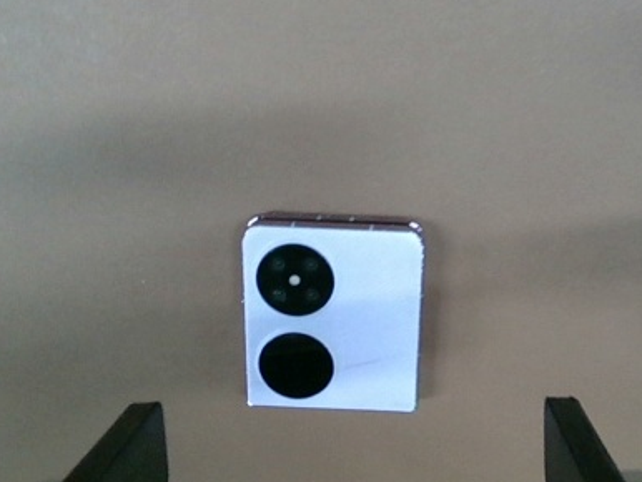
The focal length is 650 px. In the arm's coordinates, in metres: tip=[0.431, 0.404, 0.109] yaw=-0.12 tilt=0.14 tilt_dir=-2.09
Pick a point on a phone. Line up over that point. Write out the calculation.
Phone: pixel (333, 283)
Going straight down, the gripper lands at: (381, 272)
Error right in the picture ≈ -0.019 m
Error up in the picture ≈ -0.004 m
Picture right, in the arm's axes = (cos(yaw), sin(yaw)) = (cos(-0.12), sin(-0.12)) = (0.993, -0.120)
Picture up, in the arm's axes = (-sin(yaw), cos(yaw)) = (0.120, 0.993)
Move = error right * picture right + error up * picture up = -0.019 * (0.993, -0.120) + (-0.004) * (0.120, 0.993) = (-0.019, -0.002) m
Goal = tip + move = (0.431, 0.404) + (-0.019, -0.002) = (0.412, 0.402) m
Length of the move = sqrt((-0.019)^2 + (-0.002)^2) = 0.019 m
Lined up to begin with (within 0.02 m)? 0.019 < 0.02, so yes
